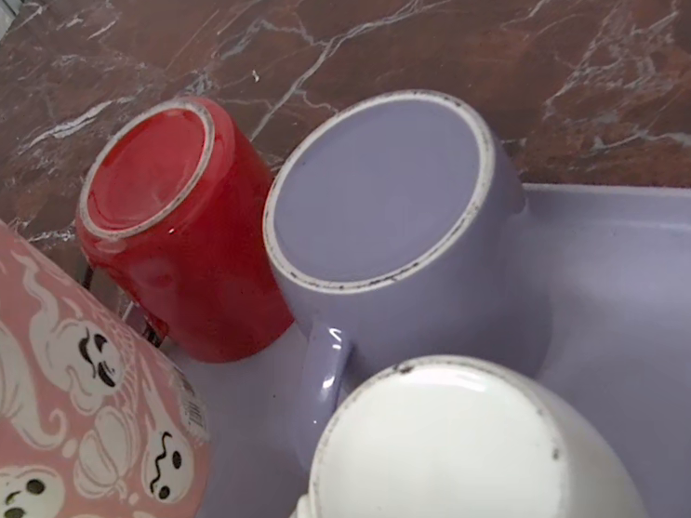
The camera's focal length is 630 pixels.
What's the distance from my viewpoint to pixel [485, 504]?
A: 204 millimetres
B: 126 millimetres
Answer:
B
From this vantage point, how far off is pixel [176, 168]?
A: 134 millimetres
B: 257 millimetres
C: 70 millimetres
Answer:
B
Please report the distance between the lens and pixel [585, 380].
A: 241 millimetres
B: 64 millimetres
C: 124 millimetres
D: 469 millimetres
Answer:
A
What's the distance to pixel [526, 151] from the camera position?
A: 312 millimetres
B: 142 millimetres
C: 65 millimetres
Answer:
A
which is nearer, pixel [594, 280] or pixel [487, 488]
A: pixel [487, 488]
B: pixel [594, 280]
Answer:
A
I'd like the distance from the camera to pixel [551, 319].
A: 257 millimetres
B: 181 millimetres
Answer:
A
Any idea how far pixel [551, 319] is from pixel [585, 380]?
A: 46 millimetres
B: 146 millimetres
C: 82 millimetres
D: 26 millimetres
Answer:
D
